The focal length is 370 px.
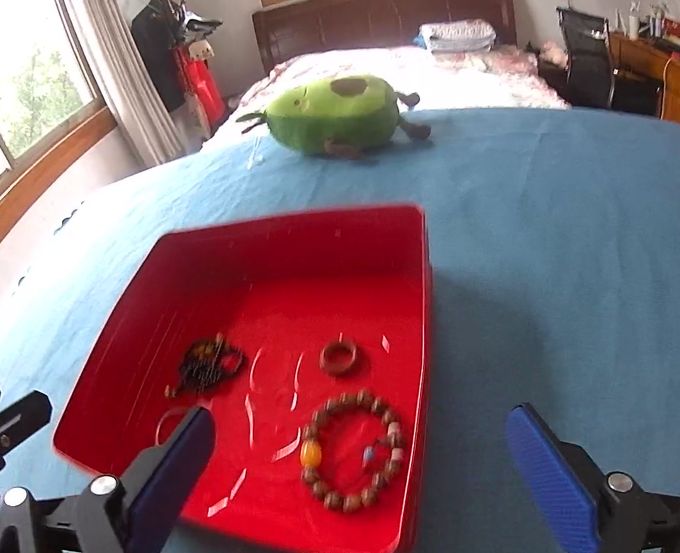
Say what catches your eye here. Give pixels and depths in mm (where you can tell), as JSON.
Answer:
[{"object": "brown ring", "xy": [339, 357]}, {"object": "green avocado plush", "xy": [334, 115], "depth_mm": 432}, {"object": "wooden bead bracelet", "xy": [352, 453]}]

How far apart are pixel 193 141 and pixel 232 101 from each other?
18.51 inches

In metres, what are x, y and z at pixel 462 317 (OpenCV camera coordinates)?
(0.091, 0.030, 0.259)

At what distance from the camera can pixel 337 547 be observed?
0.546ft

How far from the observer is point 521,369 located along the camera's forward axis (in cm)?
21.8

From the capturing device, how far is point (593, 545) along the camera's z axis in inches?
1.75

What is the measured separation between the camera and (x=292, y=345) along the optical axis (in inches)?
11.05

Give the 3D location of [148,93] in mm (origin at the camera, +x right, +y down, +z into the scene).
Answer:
(-1072, -1030, 1644)

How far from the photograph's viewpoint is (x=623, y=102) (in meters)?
1.357

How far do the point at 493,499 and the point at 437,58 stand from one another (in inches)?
85.76

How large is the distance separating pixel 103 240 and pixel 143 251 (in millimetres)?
155

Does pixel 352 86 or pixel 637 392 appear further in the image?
pixel 352 86

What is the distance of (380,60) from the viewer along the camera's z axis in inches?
74.93

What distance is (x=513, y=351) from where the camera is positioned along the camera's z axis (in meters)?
0.228

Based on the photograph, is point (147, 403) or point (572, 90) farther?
point (572, 90)

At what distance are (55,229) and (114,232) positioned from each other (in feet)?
1.079

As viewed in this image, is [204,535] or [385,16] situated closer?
[204,535]

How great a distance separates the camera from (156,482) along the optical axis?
0.068 m
